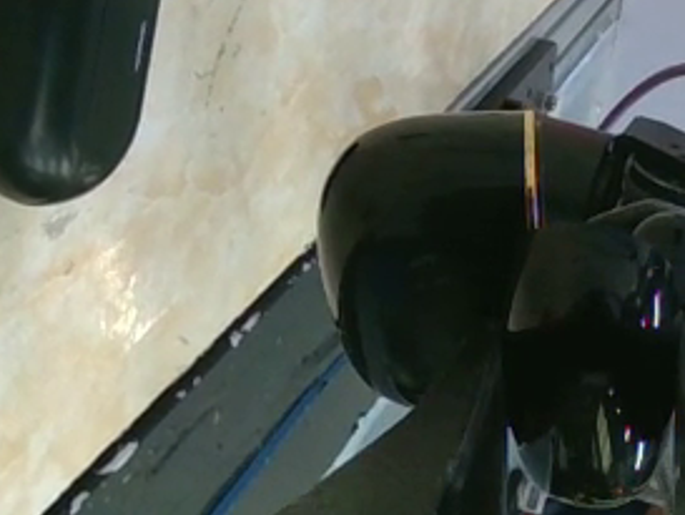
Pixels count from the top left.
1. Please estimate how far the point at (23,209) lies from the point at (159,443). (in inches)
Around 4.3 inches, point to point.
2. Please estimate how far the point at (121,212) lies from the point at (437,252). (in inches)
Around 6.2 inches, point to point.
3. Please estimate how far the point at (493,370) lies from the point at (603,61). (in inches)
Around 28.0 inches, point to point.
4. Depth check: which is nearer the camera, the point at (121,212) or the point at (493,370)?
The point at (493,370) is closer to the camera.
5. In terms of distance to the camera, which is greater: the point at (603,61) or the point at (23,209)?
The point at (603,61) is further away.
6. Less than 5 inches from the camera: is that where the point at (159,443) is?
No.
